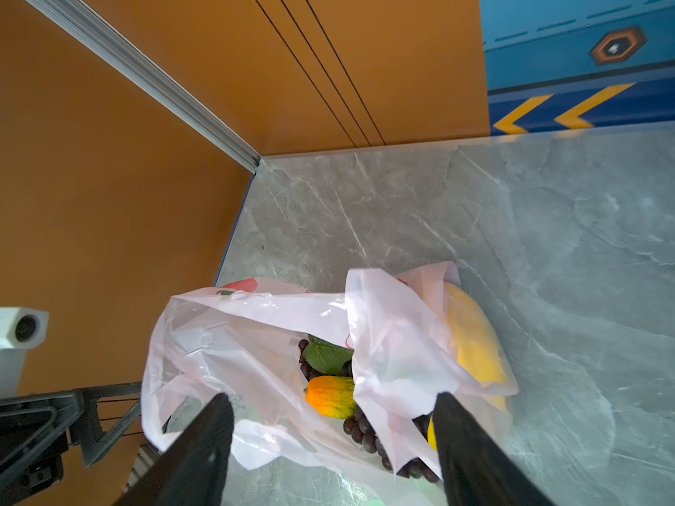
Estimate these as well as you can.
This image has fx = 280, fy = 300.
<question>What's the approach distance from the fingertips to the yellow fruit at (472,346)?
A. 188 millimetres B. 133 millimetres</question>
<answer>A. 188 millimetres</answer>
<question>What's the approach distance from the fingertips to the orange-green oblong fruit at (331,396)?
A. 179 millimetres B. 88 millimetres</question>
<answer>A. 179 millimetres</answer>
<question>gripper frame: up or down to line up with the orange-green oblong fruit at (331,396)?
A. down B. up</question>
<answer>A. down</answer>
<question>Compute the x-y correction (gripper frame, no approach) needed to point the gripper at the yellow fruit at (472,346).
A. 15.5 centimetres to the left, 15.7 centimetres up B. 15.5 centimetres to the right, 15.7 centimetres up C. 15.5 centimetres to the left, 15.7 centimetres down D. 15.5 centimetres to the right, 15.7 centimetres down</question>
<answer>D. 15.5 centimetres to the right, 15.7 centimetres down</answer>
